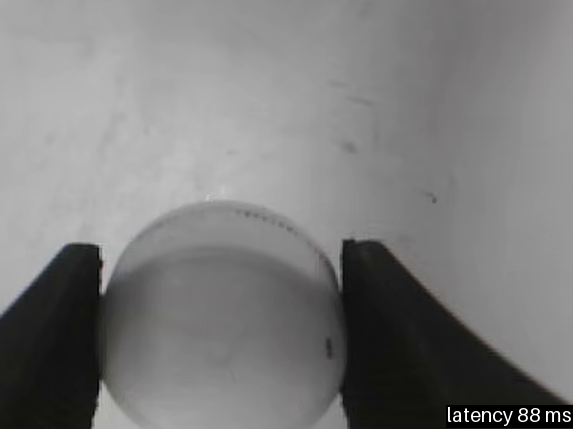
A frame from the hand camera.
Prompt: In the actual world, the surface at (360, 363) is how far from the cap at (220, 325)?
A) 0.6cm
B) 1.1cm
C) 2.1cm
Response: C

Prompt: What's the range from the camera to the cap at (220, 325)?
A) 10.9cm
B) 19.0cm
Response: A

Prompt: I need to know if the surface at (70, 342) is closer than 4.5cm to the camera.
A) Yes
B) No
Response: B

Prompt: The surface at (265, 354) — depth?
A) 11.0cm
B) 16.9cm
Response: A

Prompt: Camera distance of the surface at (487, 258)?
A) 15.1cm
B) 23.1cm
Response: B

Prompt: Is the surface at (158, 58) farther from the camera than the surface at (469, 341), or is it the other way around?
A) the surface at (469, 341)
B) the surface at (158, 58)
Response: B

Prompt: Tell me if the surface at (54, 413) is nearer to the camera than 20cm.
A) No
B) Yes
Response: B

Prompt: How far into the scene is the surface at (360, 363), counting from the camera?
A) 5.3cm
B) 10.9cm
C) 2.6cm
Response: B

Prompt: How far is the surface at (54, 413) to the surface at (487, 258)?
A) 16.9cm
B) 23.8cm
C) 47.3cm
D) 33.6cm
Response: A

